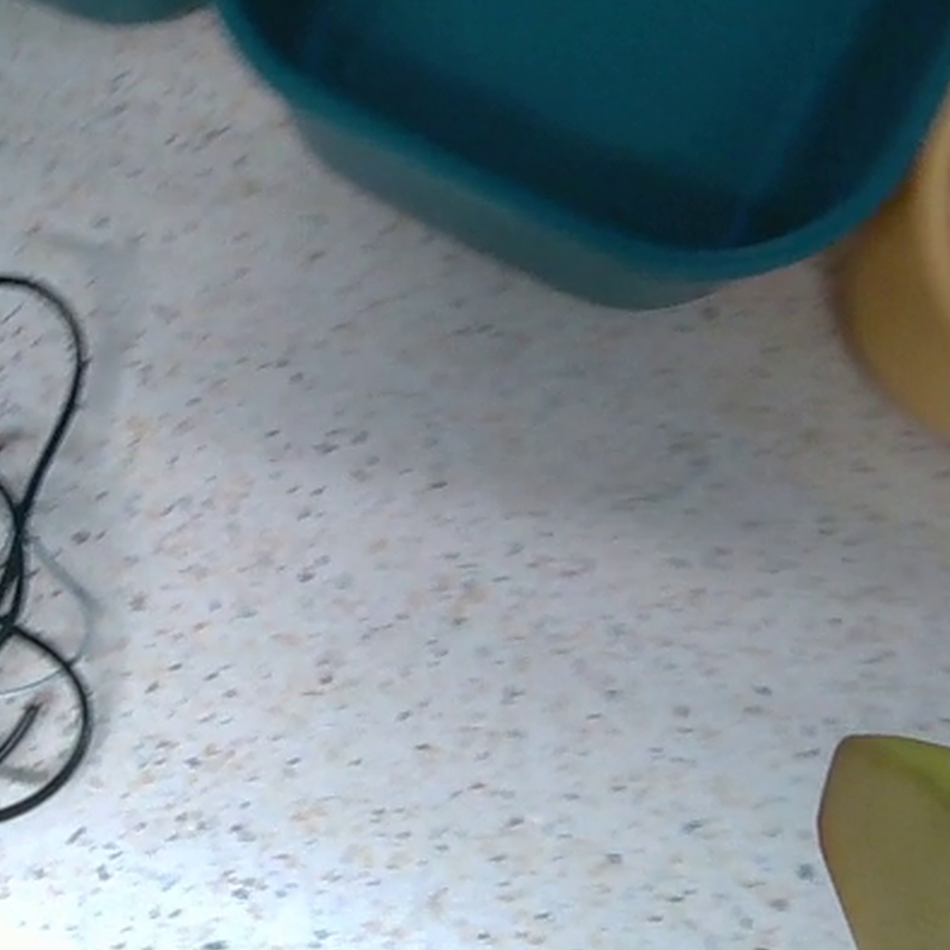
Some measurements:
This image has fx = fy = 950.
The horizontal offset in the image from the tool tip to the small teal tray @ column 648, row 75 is 82 millimeters to the right.
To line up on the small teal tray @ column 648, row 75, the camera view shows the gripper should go up.
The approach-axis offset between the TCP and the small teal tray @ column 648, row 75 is 213 millimeters.
